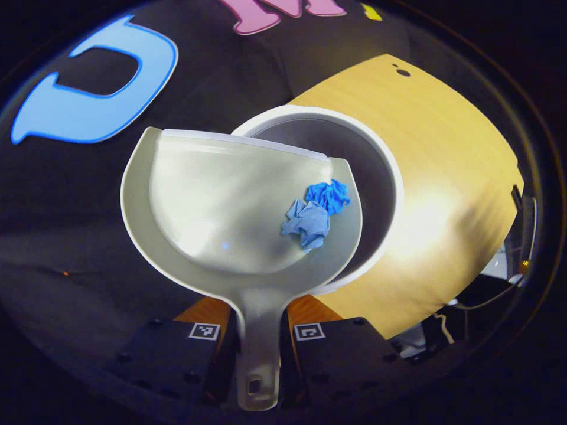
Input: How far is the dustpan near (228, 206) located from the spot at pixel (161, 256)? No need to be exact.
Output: 67 mm
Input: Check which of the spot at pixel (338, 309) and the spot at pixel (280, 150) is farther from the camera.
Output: The spot at pixel (338, 309)
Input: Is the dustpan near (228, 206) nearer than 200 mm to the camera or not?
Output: Yes
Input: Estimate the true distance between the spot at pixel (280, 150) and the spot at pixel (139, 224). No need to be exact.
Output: 132 mm
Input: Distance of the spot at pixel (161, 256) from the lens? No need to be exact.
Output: 104 mm
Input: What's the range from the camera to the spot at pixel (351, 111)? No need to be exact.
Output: 339 mm
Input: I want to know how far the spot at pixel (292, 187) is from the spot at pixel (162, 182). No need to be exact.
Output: 109 mm
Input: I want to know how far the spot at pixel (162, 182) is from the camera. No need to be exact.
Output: 125 mm
